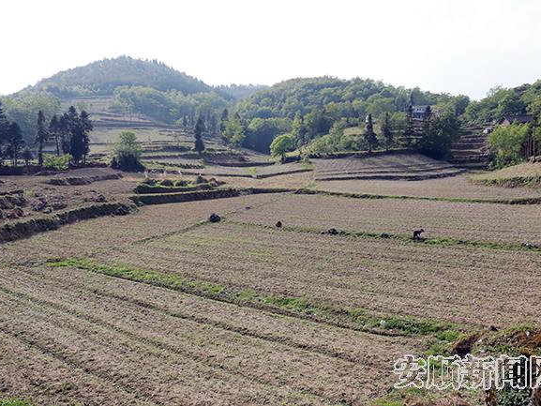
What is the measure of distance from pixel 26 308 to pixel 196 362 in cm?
954

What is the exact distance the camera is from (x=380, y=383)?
13119 millimetres

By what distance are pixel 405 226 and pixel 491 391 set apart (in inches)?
861

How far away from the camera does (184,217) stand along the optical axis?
40.9m

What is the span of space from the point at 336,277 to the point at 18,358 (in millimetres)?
14038

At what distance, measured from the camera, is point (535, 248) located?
25369mm

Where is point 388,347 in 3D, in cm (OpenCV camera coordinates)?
(407, 497, 1526)

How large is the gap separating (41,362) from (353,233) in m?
21.6

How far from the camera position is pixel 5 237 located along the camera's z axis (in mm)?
31534

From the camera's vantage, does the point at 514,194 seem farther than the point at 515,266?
Yes

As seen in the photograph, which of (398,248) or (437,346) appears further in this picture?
(398,248)

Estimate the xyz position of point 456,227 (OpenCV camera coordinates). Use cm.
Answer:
(1322, 174, 3149)

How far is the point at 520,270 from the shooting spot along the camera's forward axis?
2201cm

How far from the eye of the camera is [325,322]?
17569 mm

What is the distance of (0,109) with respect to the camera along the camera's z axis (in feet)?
218

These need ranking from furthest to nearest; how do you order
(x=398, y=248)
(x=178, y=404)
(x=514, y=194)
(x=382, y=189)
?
1. (x=382, y=189)
2. (x=514, y=194)
3. (x=398, y=248)
4. (x=178, y=404)

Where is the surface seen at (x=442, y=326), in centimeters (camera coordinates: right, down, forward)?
(631, 455, 1625)

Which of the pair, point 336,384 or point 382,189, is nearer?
point 336,384

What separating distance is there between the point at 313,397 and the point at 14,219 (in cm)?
3051

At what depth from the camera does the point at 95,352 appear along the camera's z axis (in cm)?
1558

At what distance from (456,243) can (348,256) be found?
7229mm

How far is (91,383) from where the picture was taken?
13690 mm

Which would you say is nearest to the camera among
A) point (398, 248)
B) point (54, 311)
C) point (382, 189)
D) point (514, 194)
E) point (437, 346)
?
point (437, 346)
